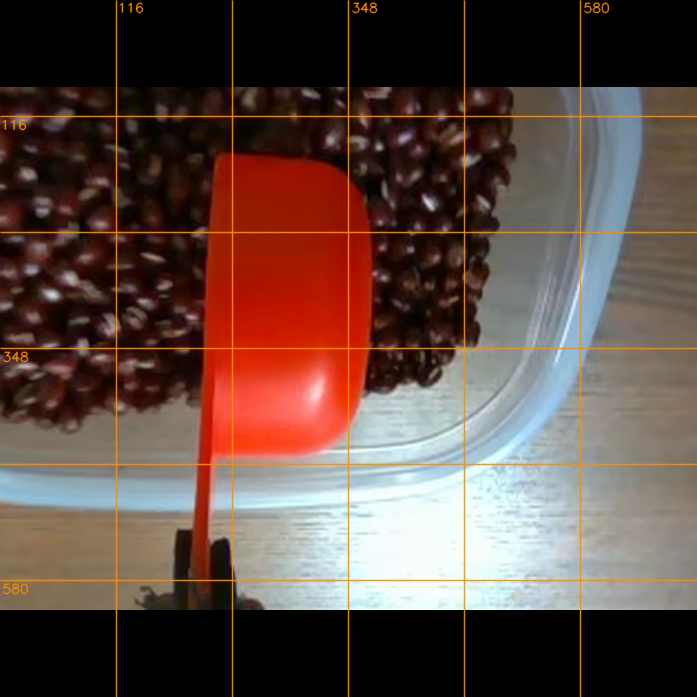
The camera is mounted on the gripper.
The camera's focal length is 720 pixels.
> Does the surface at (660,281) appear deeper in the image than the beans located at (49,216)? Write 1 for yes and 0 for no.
1
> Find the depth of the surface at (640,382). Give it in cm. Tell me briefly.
Looks like 26.7 centimetres.
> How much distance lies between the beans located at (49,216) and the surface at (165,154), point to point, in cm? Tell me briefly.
~2.9 centimetres
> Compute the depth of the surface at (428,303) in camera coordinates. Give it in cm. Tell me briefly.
Depth: 18.0 centimetres.
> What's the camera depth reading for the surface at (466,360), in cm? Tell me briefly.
It's 24.7 centimetres away.
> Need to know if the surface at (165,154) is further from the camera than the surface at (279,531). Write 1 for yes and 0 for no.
0
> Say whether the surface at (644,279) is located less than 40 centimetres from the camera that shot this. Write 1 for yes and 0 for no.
1
